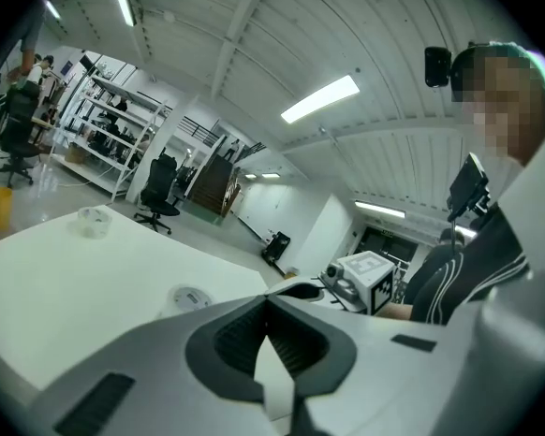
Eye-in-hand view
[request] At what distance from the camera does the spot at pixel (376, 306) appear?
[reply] 0.4 feet.
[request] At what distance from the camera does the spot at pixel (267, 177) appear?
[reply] 11.9 feet.
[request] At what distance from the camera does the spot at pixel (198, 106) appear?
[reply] 11.6 feet.
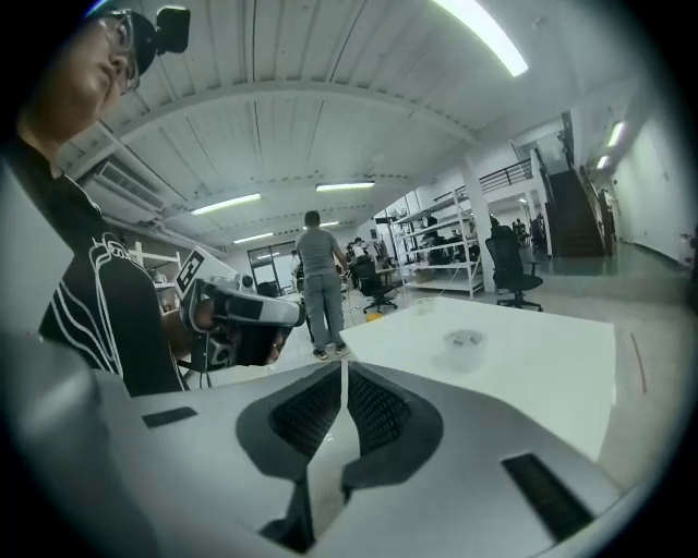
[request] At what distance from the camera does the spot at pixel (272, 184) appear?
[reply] 5.6 feet.
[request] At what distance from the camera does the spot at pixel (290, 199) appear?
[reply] 7.3 feet.
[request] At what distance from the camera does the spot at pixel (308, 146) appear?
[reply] 4.2 feet.
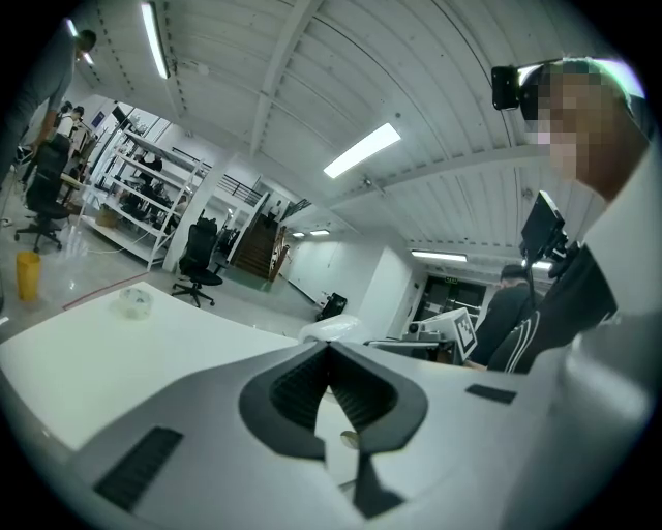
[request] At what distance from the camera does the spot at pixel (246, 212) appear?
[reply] 13.8 feet.
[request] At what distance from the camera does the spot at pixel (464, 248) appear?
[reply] 5.3 feet.
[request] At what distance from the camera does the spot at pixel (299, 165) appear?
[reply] 5.7 feet.
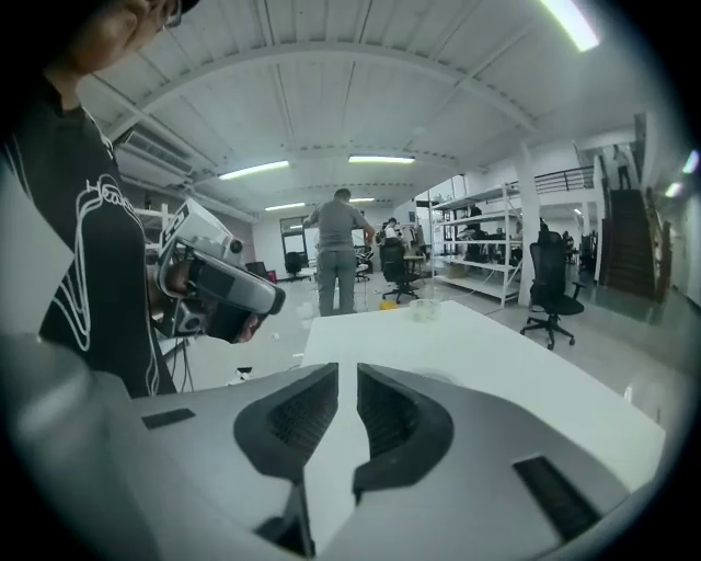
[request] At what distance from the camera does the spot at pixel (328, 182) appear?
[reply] 8.2 feet.
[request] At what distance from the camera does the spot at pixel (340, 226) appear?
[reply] 4.2 feet.
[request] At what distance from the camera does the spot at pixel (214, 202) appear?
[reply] 6.1 feet.
